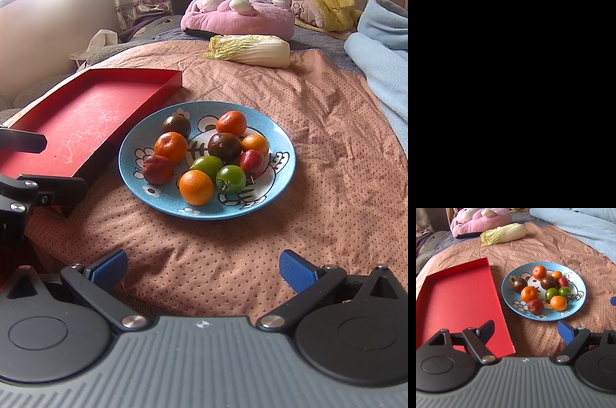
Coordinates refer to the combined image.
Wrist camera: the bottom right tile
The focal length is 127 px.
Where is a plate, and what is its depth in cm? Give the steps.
Pixel: (507, 297)
Endpoints: (500, 287), (586, 295)
Size in pixels = √((586 − 500)² + (295 − 287)²) = 86 px
Physical size ≈ 19.8 cm
Depth = focal length × physical size / size in pixels = 127 × 19.8 / 86 = 29.2 cm
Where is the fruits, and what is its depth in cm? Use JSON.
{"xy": [548, 282], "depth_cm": 30.1}
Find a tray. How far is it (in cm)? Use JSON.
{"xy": [456, 297], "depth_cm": 30.8}
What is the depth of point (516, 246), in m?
0.477
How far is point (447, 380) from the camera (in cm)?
3.8
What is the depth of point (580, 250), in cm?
46.8
